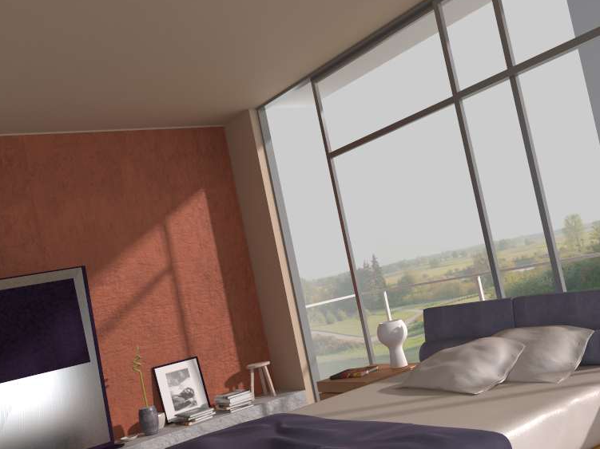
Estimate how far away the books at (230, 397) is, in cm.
677.7
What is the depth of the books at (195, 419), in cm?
654.1
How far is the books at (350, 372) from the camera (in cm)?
530.2
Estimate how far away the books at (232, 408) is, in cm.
677.2
